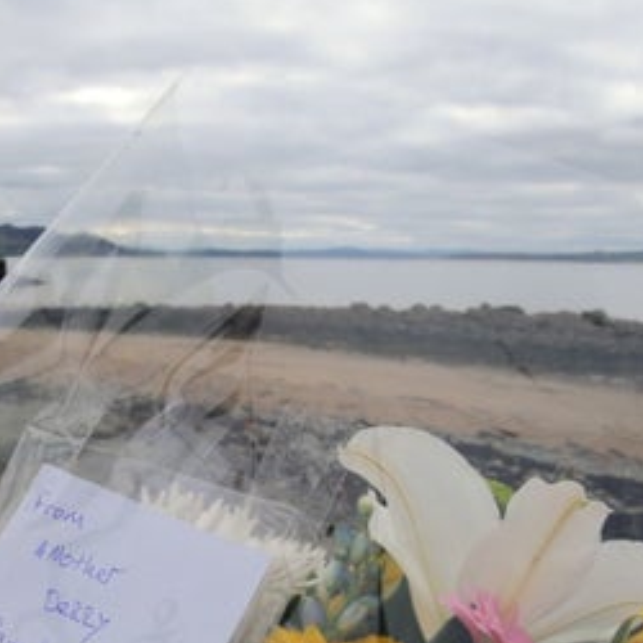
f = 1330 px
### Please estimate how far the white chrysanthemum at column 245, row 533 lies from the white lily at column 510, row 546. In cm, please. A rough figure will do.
approx 10 centimetres

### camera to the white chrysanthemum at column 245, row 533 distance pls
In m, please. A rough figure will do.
It's 0.52 metres away.

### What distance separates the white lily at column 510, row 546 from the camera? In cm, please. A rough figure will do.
The camera is 49 centimetres from the white lily at column 510, row 546.

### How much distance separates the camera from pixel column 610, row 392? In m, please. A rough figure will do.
I'd estimate 0.57 metres.

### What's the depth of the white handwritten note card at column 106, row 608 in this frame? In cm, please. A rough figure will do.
Roughly 52 centimetres.

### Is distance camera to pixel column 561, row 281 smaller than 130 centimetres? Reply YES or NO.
YES

